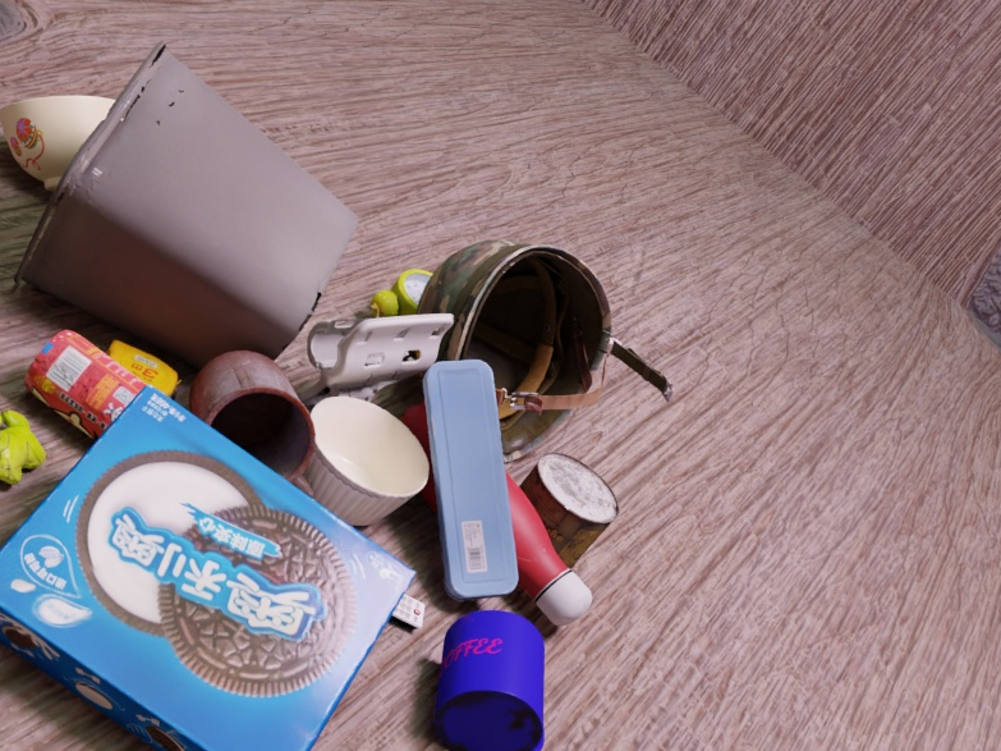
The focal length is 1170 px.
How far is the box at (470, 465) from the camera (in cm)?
101.9
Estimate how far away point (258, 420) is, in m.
0.904
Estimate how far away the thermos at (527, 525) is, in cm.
105.4
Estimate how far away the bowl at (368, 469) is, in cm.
101.4
